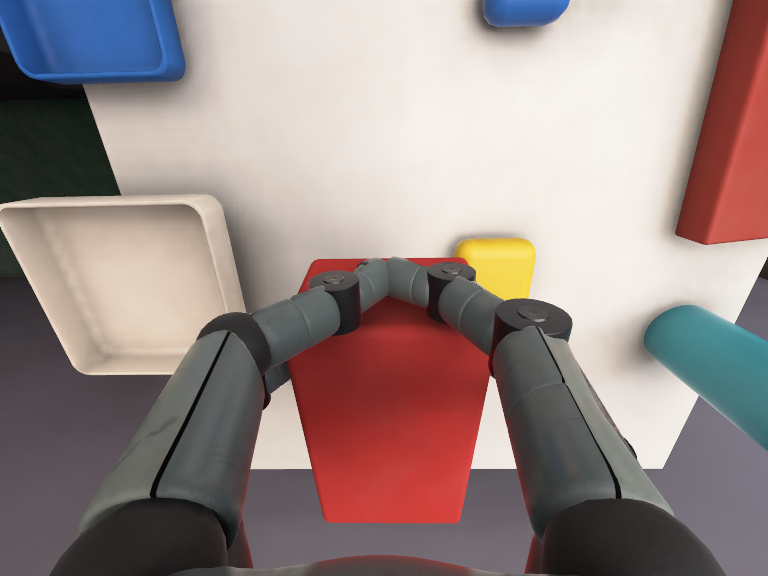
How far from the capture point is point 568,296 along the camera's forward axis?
27.2 cm

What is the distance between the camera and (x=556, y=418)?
51 millimetres

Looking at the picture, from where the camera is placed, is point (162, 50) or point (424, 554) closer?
point (162, 50)

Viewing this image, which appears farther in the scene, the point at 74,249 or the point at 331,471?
the point at 74,249

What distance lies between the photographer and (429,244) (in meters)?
0.255

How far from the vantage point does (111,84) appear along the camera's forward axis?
0.699ft

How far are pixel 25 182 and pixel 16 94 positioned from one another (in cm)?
31.1

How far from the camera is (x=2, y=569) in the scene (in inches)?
13.63

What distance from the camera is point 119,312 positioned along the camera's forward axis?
25.4cm

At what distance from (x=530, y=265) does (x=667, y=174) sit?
0.379 ft

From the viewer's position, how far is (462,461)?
150mm

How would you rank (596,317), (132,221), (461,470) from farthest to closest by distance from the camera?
(596,317), (132,221), (461,470)

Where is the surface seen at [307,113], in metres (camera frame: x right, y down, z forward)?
(-0.052, -0.117, 0.218)

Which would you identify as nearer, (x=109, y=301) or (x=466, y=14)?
(x=466, y=14)

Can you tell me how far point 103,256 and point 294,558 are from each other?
1.152 feet

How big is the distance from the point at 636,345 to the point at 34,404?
35.27 inches

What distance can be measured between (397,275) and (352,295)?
0.022 meters

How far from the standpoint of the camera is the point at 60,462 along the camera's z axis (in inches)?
18.19

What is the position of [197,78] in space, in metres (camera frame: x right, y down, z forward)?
(-0.121, -0.136, 0.211)

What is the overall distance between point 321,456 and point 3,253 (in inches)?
62.48

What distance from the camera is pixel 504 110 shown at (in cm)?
21.6

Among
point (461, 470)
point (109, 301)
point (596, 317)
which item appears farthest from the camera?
point (596, 317)

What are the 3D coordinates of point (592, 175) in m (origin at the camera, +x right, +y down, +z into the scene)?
(0.149, -0.080, 0.232)
